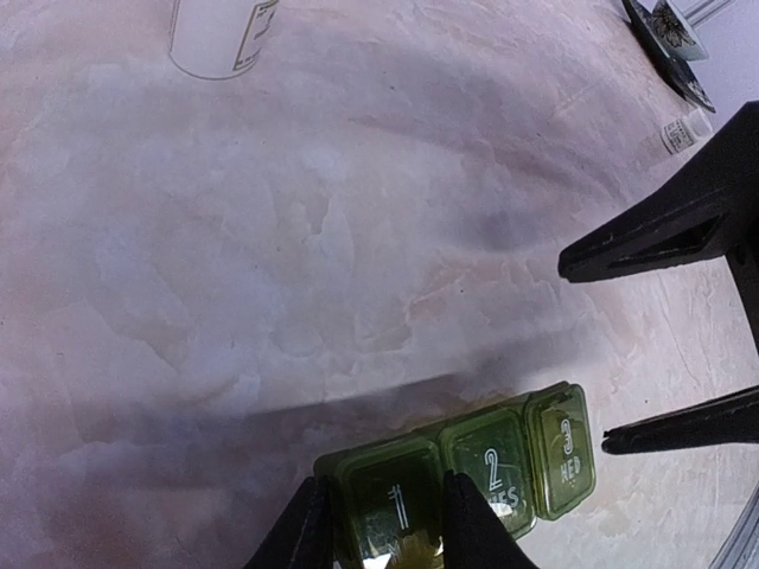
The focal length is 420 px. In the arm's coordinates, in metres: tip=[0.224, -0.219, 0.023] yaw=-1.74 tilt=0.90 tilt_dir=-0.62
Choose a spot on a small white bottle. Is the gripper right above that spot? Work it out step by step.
Small white bottle: pixel (217, 34)
Spot straight below the gripper: (386, 492)
Offset right in the picture ≈ -0.057 m
Offset up in the picture ≈ 0.124 m
Picture right, in the arm's axes = (cos(yaw), sin(yaw)) = (cos(-1.74), sin(-1.74)) = (-0.168, -0.986)
Picture up, in the arm's axes = (-sin(yaw), cos(yaw)) = (0.986, -0.168)
Move = offset right × picture right + offset up × picture up = -0.057 × (-0.168, -0.986) + 0.124 × (0.986, -0.168) = (0.132, 0.035) m
Target = tip + move = (0.224, -0.219) + (0.132, 0.035) = (0.356, -0.184) m
Length of the move = √(0.132² + 0.035²) = 0.137 m
Lined up (within 0.02 m)? 0.137 ≥ 0.02, so no
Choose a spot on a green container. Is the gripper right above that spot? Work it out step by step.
Green container: pixel (554, 411)
Spot straight below the gripper: (386, 492)
Offset right in the picture ≈ 0.052 m
Offset up in the picture ≈ 0.017 m
Picture right, in the arm's axes = (cos(yaw), sin(yaw)) = (cos(-1.74), sin(-1.74)) = (-0.168, -0.986)
Picture up, in the arm's axes = (-sin(yaw), cos(yaw)) = (0.986, -0.168)
Move = offset right × picture right + offset up × picture up = 0.052 × (-0.168, -0.986) + 0.017 × (0.986, -0.168) = (0.008, -0.054) m
Target = tip + move = (0.224, -0.219) + (0.008, -0.054) = (0.232, -0.273) m
Length of the move = √(0.008² + (-0.054)²) = 0.055 m
Lined up (within 0.02 m)? 0.055 ≥ 0.02, so no
